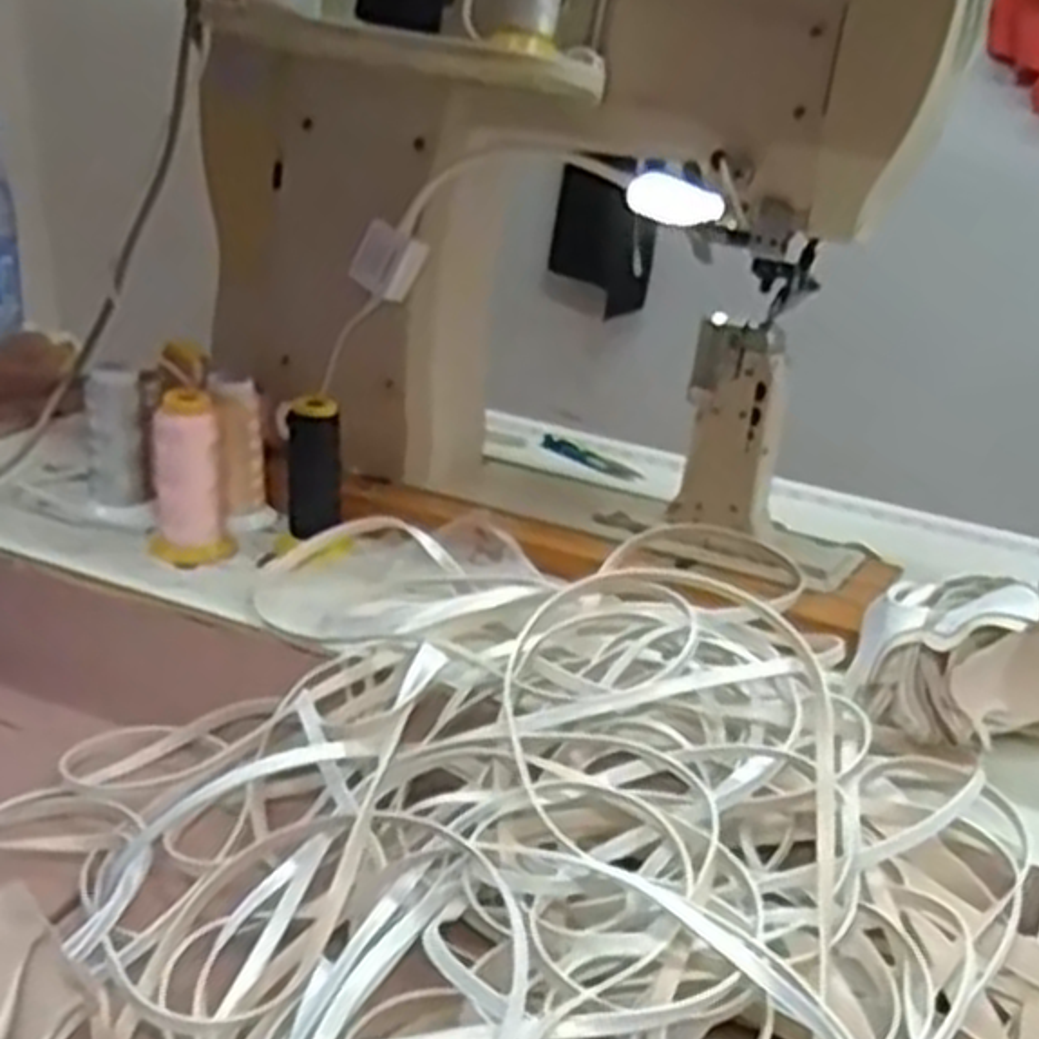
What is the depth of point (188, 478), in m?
0.919
